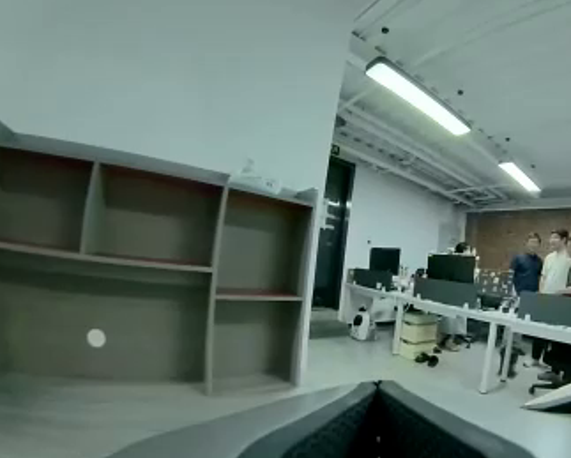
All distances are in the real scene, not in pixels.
- direct distance point (448, 331)–point (271, 207): 3.66 meters
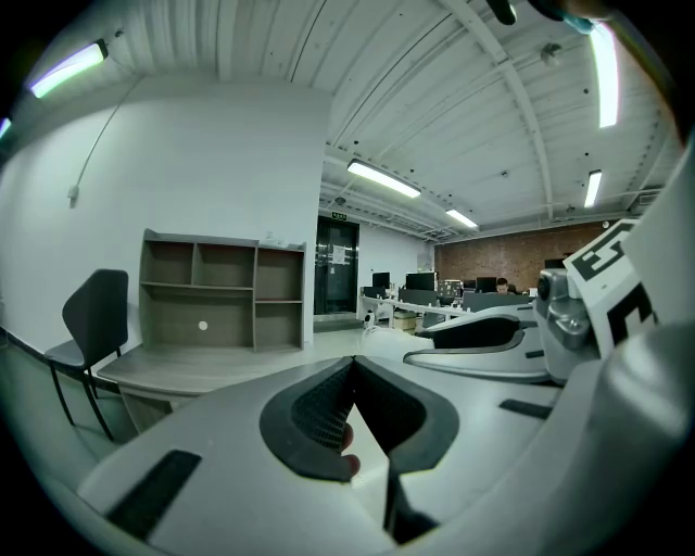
- direct distance point (376, 389)–point (359, 323): 4.04 meters
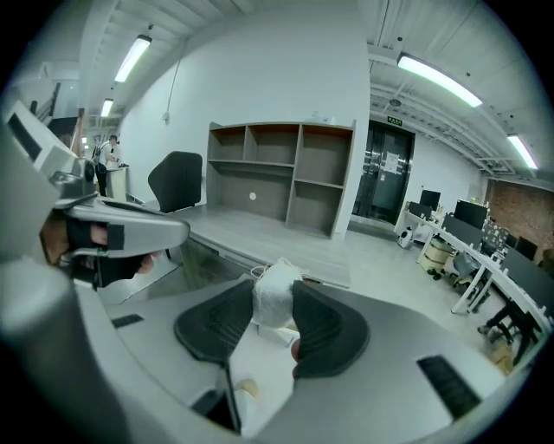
- direct distance point (199, 205)–point (241, 259): 0.64 meters
